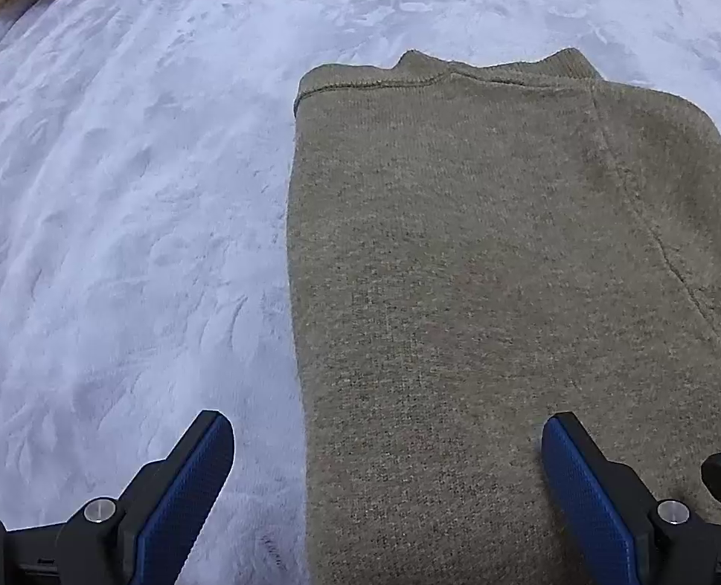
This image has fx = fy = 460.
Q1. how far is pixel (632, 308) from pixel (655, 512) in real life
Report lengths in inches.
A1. About 3.9 in.

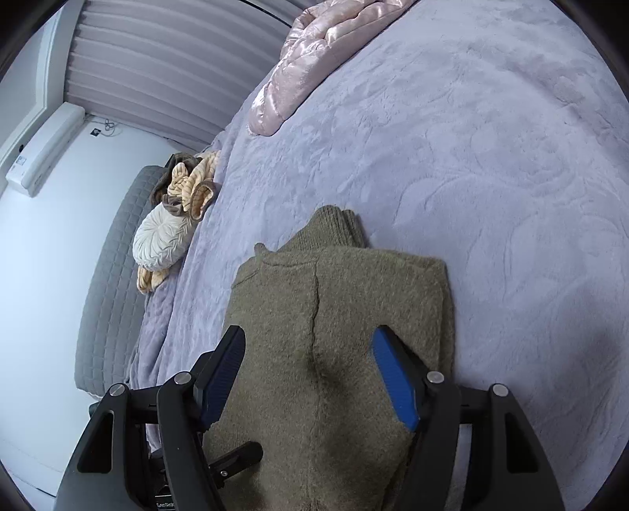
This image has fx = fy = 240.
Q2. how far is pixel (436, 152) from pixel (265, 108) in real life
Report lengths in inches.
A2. About 17.5 in.

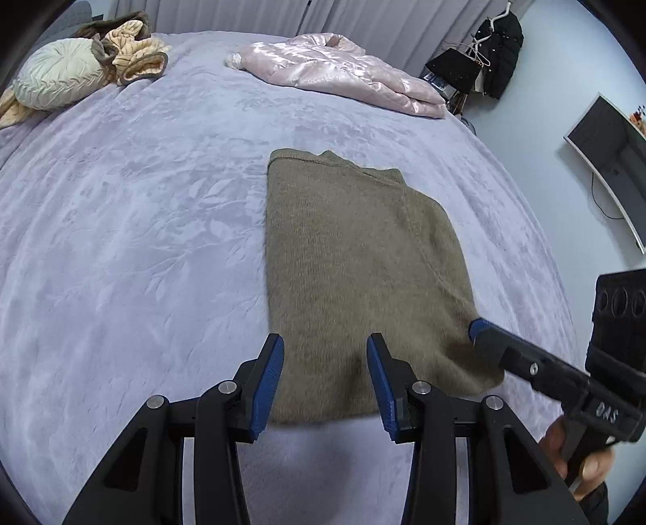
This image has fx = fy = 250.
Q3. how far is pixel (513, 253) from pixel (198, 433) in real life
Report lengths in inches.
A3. About 19.2 in.

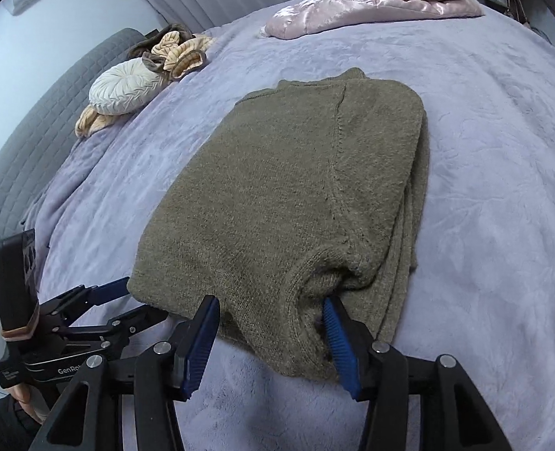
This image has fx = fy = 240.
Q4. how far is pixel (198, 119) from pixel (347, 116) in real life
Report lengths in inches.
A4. About 11.9 in.

